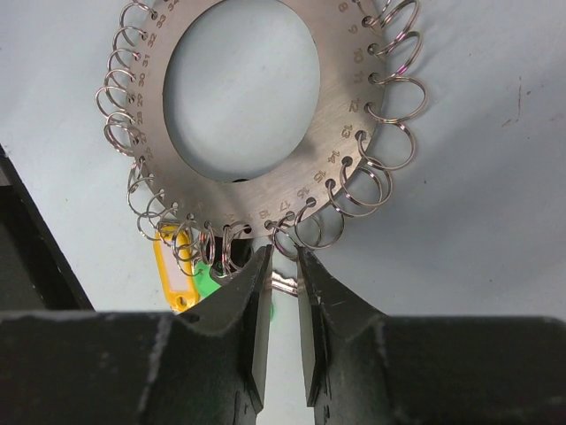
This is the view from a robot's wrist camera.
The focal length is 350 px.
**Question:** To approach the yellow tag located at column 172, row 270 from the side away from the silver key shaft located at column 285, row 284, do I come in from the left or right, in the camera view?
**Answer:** left

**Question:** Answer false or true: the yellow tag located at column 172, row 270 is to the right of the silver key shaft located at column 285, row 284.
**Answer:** false

